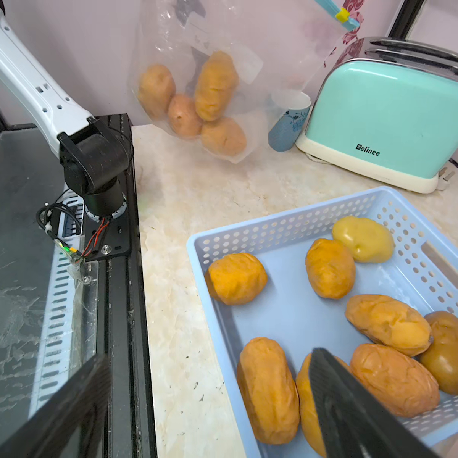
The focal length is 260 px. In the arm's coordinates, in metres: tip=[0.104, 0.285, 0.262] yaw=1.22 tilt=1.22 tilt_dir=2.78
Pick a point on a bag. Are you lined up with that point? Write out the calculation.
Bag: at (197, 103)
Spot straight below the gripper: (202, 439)
Error right in the image ≈ -0.022 m
Error up in the image ≈ 0.399 m
Image right, in the arm's axes = (cos(yaw), sin(yaw)) = (cos(1.22), sin(1.22)) = (0.344, 0.939)
Image up, in the arm's axes = (-sin(yaw), cos(yaw)) = (-0.939, 0.344)
Move = error right × image right + error up × image up = -0.022 × (0.344, 0.939) + 0.399 × (-0.939, 0.344) = (-0.382, 0.117) m
Target = tip + move = (0.104, 0.285) + (-0.382, 0.117) = (-0.278, 0.402) m
Distance to move = √((-0.382)² + 0.117²) = 0.400 m
Lined up (within 0.02 m)? 0.400 ≥ 0.02, so no
